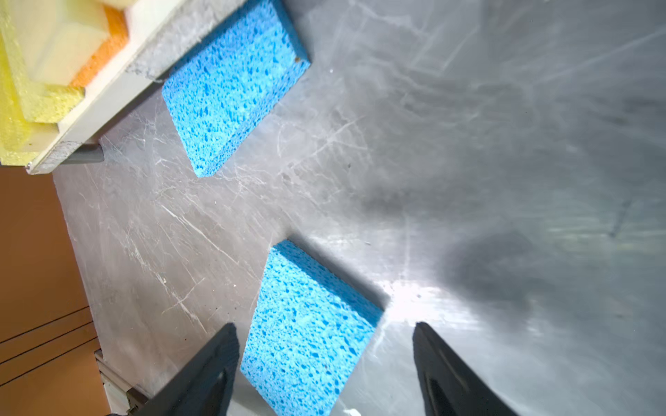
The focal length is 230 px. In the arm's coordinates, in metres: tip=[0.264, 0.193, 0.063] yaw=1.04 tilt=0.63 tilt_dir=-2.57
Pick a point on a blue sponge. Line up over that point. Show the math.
Blue sponge: pixel (313, 325)
Where the gripper would land: (369, 278)
Gap right in the image ≈ -0.030 m
Gap up in the image ≈ -0.032 m
Image right, in the arm's axes = (cos(yaw), sin(yaw)) = (cos(1.04), sin(1.04)) = (0.506, 0.862)
Image up, in the arm's axes = (-sin(yaw), cos(yaw)) = (-0.862, 0.506)
Move = gap right × image right + gap up × image up = -0.030 × (0.506, 0.862) + (-0.032) × (-0.862, 0.506) = (0.012, -0.042) m
Goal = tip + move = (0.264, 0.193) + (0.012, -0.042) = (0.276, 0.151) m
Distance to move = √(0.012² + (-0.042)²) = 0.044 m
Lined up already (within 0.02 m)? 0.044 ≥ 0.02, so no
